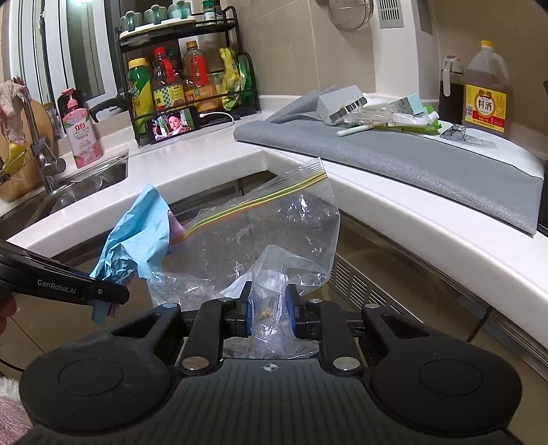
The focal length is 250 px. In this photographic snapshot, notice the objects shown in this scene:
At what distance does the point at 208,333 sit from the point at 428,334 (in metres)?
0.069

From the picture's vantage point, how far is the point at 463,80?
43.6 centimetres

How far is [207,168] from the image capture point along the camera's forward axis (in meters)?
0.395

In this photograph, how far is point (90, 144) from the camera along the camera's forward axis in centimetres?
64.0

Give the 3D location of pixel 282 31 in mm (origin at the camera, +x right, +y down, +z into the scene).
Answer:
(20, -540, 551)

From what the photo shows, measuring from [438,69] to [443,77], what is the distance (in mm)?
119

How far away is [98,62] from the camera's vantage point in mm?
636

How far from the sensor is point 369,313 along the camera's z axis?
84 millimetres

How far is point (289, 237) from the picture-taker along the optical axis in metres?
0.180

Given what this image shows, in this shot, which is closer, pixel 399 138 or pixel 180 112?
pixel 399 138

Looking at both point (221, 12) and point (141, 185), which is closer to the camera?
point (141, 185)

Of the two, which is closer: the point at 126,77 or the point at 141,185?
the point at 141,185

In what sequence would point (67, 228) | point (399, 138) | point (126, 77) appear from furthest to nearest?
point (126, 77) > point (399, 138) > point (67, 228)

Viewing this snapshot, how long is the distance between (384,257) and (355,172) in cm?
10.9

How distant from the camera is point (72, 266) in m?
0.341

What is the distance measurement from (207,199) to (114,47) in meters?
0.797

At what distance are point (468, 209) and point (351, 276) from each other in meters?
0.201

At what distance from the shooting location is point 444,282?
21.2cm

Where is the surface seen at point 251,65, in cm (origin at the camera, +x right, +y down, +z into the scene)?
(-7.4, -52.3, 69.8)

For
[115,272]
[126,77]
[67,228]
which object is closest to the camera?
[115,272]

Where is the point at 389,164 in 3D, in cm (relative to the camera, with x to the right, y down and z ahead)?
(13.4, -7.7, 27.4)

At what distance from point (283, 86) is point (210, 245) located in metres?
0.648

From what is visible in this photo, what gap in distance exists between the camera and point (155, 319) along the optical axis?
0.268 ft
